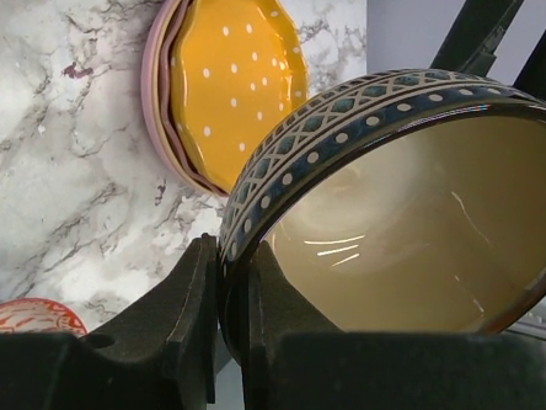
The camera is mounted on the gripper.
[request] For this image, determine the depth of pixel (103, 390).
[reply] 4.1 cm
[request] Depth reading at pixel (252, 185)?
[reply] 12.0 cm
[request] Tell which is farther away: pixel (416, 117) or pixel (272, 52).
[reply] pixel (272, 52)
[request] For this image, is pixel (133, 253) less than 30 cm away from the camera? Yes or no?
[reply] no
[request] Compute the depth of pixel (213, 335) in camera coordinates.
[reply] 9.6 cm
[request] Any idea how far pixel (133, 253) is from pixel (272, 52)?
[reply] 23.3 cm
[request] How far from pixel (252, 185) is pixel (213, 335)?
[reply] 4.0 cm
